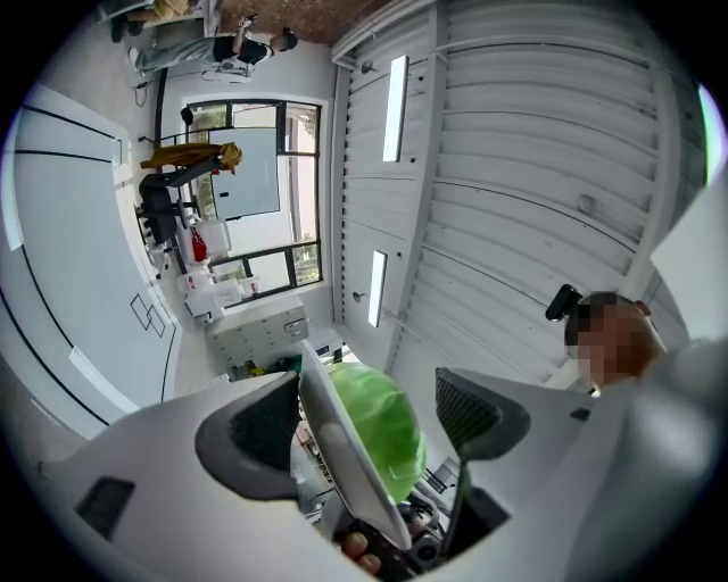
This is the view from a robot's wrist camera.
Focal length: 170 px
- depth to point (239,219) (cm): 233
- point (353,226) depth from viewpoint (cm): 292
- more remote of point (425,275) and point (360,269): point (360,269)
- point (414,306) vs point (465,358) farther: point (414,306)
